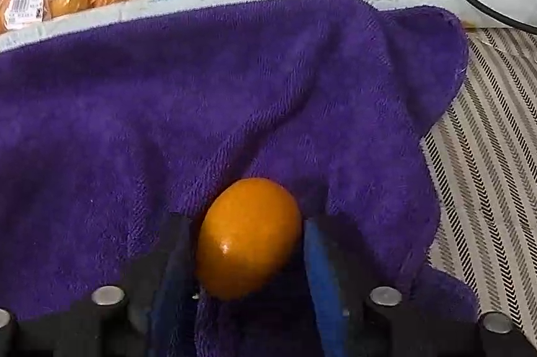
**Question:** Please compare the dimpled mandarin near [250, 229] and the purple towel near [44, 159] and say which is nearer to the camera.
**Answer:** the dimpled mandarin

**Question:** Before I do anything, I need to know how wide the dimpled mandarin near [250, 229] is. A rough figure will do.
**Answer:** ~4 cm

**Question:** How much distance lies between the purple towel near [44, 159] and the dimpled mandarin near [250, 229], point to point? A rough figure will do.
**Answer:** ~13 cm

